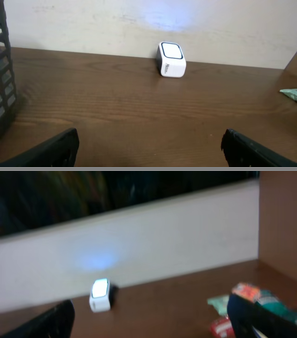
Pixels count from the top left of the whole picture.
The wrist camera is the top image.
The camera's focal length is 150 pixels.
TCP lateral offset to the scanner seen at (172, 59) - right by 7.3 cm
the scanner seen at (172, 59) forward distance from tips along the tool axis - 41.4 cm
